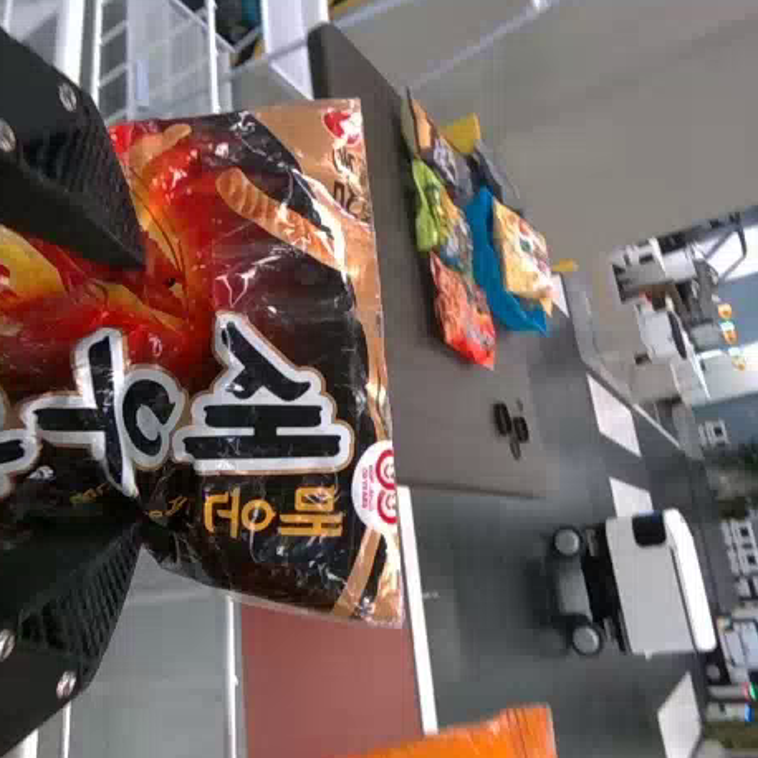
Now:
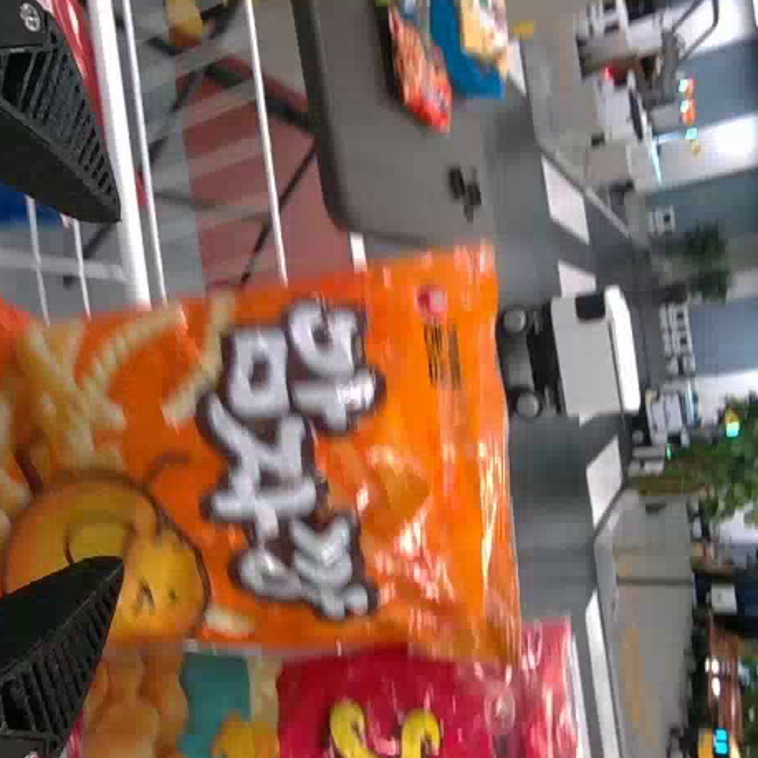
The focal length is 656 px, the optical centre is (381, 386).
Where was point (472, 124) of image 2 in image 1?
[517, 358]
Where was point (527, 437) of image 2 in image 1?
[585, 677]
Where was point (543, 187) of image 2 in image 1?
[590, 403]
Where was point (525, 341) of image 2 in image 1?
[579, 565]
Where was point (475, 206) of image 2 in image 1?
[523, 441]
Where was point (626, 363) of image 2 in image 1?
[694, 592]
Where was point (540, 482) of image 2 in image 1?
[605, 731]
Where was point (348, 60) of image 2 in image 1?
[388, 305]
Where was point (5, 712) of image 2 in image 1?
on the gripper
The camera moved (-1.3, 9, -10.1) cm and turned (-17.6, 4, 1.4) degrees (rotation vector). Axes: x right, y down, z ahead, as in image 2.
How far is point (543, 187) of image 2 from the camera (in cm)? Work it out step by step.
Same point in image 1: (590, 403)
Lens distortion: small
Without the rotation = (590, 403) rotated by (17.6, -4, -1.4) degrees = (546, 193)
Disparity in y = 193 - 187 = 6 px, too small to triangulate
Depth: about 544.3 cm
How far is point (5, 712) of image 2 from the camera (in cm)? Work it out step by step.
Same point in image 1: it moves with the camera, so can't triangulate
Depth: about 11.6 cm
